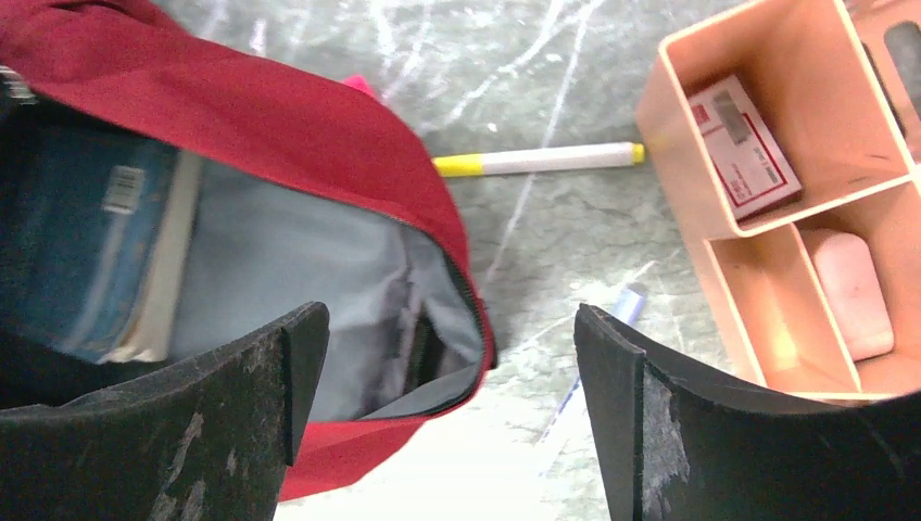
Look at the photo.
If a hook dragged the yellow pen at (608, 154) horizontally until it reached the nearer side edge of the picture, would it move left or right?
Right
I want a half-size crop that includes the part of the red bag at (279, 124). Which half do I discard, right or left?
Right
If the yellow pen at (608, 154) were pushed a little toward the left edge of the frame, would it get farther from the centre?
No
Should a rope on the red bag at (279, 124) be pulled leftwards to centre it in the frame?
No
